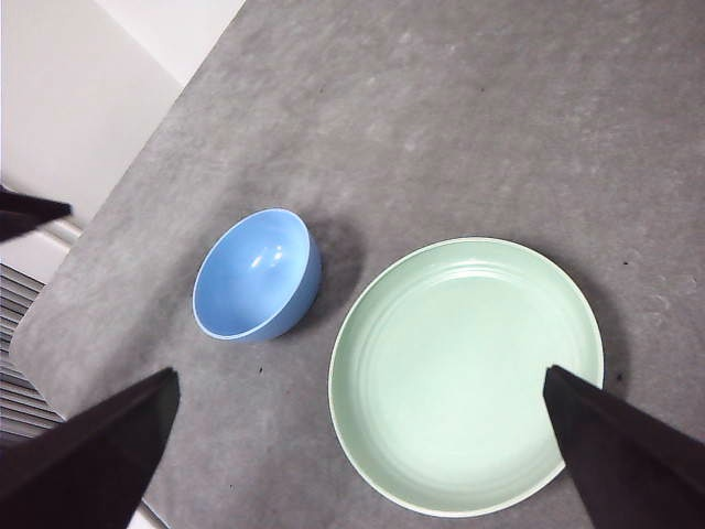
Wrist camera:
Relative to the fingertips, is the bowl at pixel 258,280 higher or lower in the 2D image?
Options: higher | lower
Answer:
higher
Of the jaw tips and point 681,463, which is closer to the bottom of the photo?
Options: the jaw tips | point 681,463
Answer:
point 681,463
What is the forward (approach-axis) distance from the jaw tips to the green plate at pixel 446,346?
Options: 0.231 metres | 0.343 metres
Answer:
0.231 metres
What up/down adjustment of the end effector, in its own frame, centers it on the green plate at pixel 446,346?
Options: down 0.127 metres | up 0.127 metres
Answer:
down 0.127 metres
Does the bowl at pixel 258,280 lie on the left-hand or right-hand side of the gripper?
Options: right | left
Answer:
left
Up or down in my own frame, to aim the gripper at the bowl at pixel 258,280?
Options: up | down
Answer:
down
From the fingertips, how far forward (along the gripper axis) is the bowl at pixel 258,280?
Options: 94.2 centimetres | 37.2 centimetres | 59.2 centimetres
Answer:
37.2 centimetres
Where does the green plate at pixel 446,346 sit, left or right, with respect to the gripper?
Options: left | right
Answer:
right
